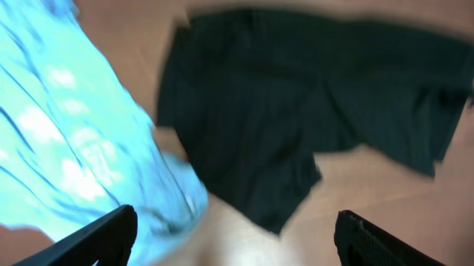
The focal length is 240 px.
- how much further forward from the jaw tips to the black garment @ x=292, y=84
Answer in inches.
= 14.1
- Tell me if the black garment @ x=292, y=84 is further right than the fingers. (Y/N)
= Y
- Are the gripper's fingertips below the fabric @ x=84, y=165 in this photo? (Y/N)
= Y
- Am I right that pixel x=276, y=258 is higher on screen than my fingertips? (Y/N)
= N
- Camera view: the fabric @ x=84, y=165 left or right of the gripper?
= left
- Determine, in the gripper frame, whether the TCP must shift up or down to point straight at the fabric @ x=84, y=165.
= down
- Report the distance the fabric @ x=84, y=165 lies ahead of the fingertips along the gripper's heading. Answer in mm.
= 273
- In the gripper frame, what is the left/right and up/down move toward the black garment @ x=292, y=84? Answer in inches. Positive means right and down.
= (3.8, 1.5)
